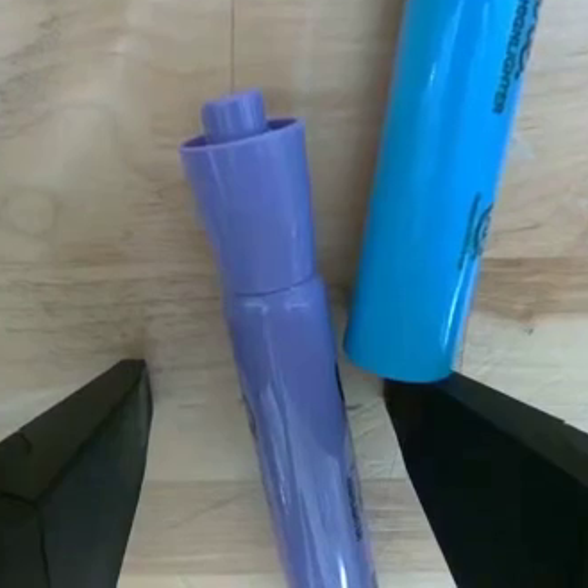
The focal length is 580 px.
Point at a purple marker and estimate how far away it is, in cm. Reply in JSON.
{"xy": [272, 331], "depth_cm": 8.0}
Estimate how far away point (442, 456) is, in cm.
8.6
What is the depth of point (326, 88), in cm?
8.3
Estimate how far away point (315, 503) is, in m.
0.088
